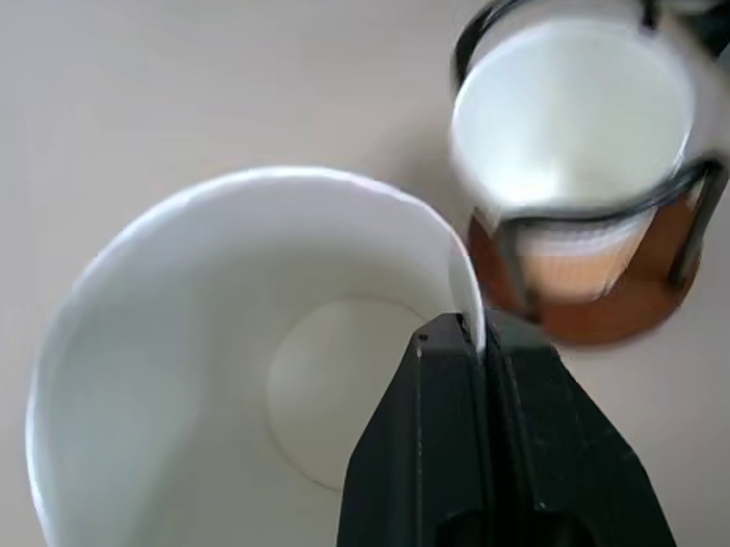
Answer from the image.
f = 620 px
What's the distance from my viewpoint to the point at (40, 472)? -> The depth is 3 inches.
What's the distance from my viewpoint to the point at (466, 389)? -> The depth is 3 inches.
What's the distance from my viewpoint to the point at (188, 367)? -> The depth is 5 inches.
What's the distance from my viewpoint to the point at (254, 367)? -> The depth is 6 inches.
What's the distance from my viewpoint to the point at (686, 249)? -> The depth is 10 inches.
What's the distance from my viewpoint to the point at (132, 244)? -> The depth is 4 inches.
